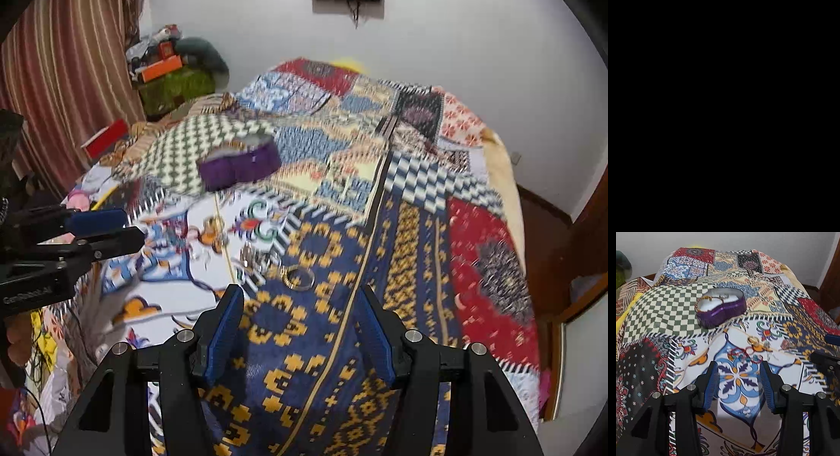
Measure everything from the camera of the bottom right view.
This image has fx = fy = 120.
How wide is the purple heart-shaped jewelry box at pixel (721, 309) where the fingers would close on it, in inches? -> 3.9 in
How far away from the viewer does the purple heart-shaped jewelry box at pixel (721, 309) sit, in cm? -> 21.2 cm
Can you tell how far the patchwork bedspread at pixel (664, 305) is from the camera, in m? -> 0.244 m
